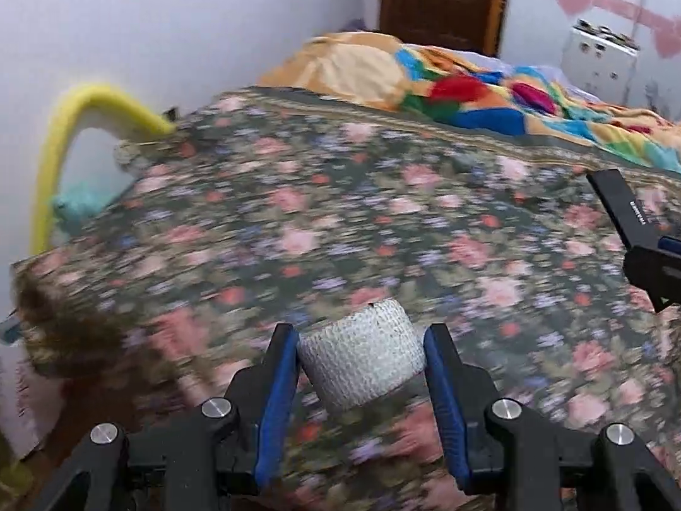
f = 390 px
**Question:** What is the depth value of the white tape roll (mm)? Number only.
**Answer:** 95

**Question:** Tell me how wide the white tape roll is. (Unit: mm) Number only.
**Answer:** 31

